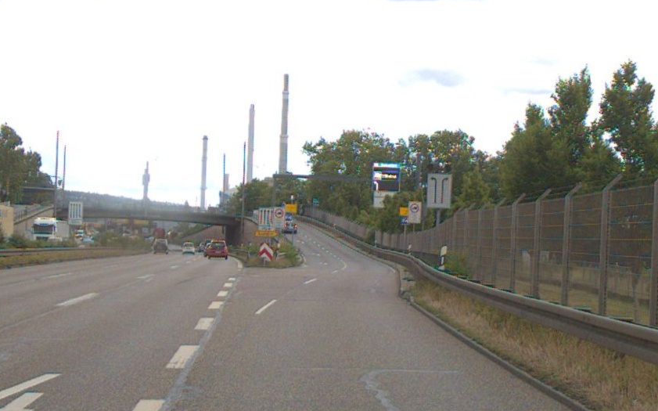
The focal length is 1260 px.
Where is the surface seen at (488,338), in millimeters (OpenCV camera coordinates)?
(2278, 1815, 18066)

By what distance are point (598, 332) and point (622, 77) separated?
1440cm

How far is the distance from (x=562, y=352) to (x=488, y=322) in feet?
19.3

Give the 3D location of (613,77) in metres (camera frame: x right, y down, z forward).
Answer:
(6.07, -2.60, 27.13)

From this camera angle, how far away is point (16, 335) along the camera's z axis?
19078mm

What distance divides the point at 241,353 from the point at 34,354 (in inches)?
104

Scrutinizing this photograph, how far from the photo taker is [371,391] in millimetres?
12411

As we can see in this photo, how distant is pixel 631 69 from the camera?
27.1m

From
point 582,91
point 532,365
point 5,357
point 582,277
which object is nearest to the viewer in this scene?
point 532,365

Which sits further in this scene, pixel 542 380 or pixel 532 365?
pixel 532 365

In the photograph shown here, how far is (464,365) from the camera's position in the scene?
15.4m

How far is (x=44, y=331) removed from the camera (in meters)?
20.1

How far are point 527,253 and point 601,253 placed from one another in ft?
19.8

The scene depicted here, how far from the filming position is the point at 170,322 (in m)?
22.3

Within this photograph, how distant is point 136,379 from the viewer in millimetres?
13257

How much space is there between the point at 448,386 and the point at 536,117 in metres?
30.8

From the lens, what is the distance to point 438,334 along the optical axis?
800 inches

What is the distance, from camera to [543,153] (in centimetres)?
3477

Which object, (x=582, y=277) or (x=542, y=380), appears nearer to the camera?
(x=542, y=380)

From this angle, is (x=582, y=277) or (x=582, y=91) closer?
(x=582, y=277)

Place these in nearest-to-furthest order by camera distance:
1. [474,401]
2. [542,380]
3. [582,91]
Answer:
[474,401] → [542,380] → [582,91]

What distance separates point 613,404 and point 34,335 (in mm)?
10739

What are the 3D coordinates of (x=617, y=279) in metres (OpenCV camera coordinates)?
(3.78, 0.93, 16.60)
